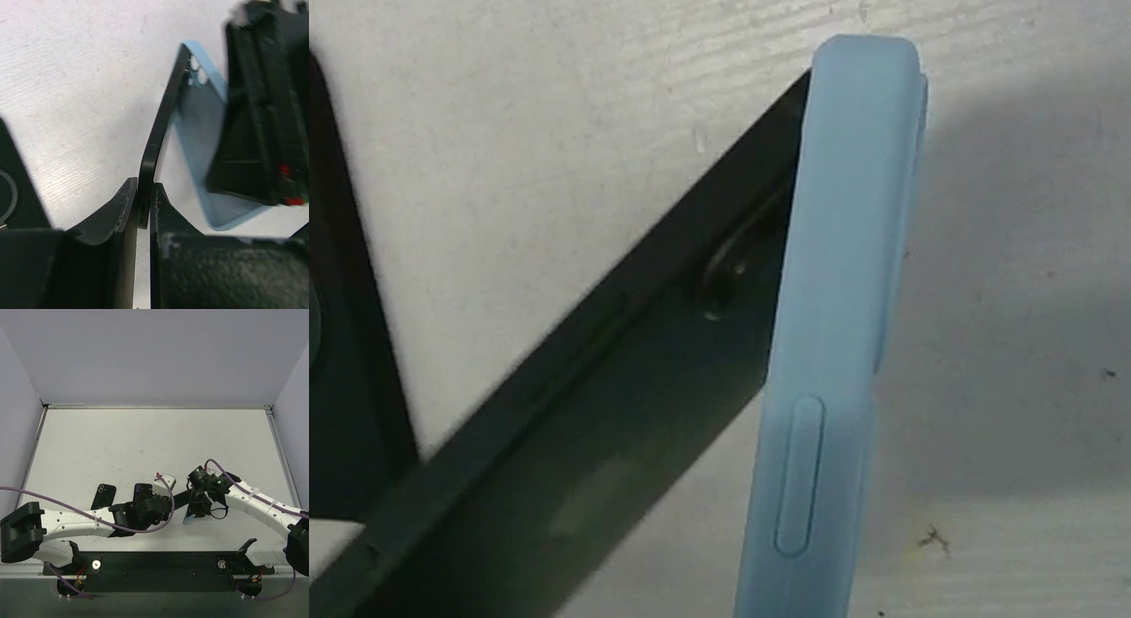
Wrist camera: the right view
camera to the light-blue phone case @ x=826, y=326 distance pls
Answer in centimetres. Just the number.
7.5
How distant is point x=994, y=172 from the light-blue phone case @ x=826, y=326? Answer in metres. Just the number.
0.105
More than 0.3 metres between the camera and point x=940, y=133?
no
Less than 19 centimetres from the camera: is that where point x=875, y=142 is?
yes
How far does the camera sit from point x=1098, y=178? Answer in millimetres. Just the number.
156
